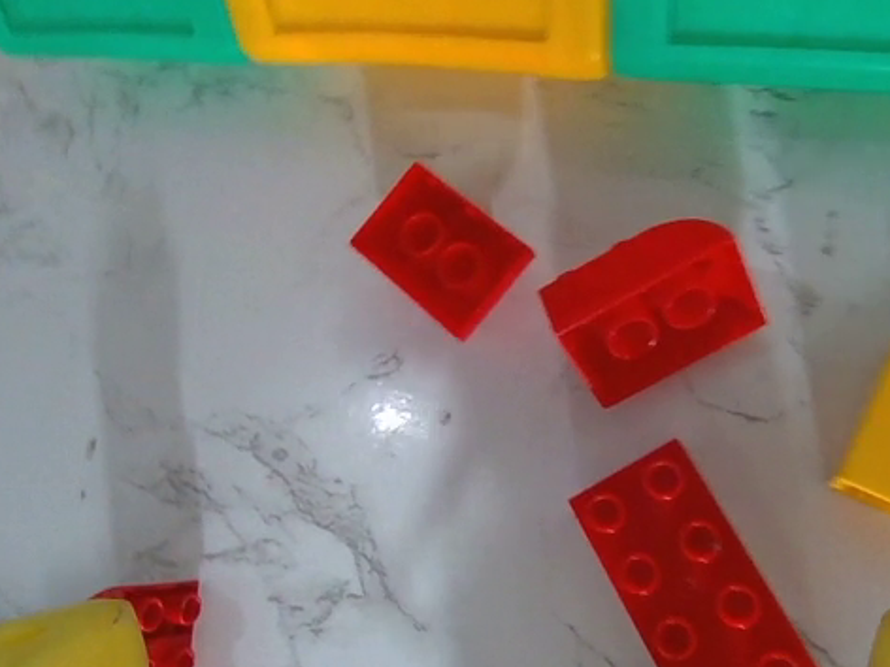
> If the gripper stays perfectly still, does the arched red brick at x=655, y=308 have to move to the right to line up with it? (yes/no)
no
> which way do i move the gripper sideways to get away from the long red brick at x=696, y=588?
left
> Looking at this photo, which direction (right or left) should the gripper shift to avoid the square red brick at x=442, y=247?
right
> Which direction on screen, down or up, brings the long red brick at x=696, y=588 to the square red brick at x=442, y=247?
up
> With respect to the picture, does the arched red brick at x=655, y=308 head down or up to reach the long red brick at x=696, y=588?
down
